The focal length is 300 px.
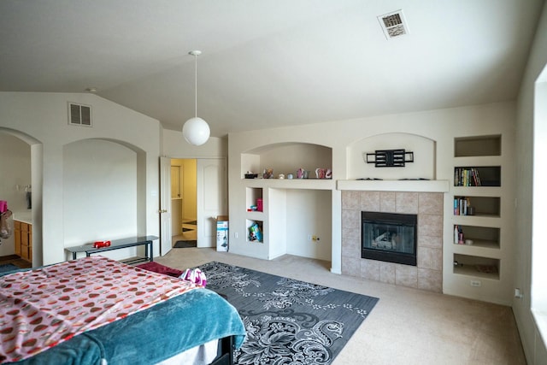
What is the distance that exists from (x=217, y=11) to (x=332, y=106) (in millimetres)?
2419

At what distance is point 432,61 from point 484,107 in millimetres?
1372

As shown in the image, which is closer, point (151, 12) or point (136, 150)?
point (151, 12)

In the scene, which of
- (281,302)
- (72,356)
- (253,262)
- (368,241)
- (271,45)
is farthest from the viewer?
(253,262)

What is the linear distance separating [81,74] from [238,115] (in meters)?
2.35

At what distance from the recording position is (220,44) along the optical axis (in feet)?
10.1

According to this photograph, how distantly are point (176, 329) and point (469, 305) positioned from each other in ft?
11.8

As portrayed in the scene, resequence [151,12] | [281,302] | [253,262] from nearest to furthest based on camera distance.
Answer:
[151,12]
[281,302]
[253,262]

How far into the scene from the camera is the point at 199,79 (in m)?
4.03

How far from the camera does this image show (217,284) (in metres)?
4.47

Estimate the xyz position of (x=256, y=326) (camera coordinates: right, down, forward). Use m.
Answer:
(-0.18, 1.54, 3.19)

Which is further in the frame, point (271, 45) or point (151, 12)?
point (271, 45)

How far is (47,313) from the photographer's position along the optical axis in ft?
6.08

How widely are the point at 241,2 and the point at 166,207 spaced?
192 inches

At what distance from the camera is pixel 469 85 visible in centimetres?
337

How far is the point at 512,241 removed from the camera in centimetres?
363

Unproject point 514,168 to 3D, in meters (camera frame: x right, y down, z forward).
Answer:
(2.90, -0.17, 3.60)

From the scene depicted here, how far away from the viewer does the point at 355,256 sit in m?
4.81

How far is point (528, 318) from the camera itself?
2506 millimetres

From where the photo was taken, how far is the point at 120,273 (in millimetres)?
2633

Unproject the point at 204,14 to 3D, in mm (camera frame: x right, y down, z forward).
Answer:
(-550, -1347, 2387)

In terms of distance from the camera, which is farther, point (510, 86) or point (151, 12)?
point (510, 86)

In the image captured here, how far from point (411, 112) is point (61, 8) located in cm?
411
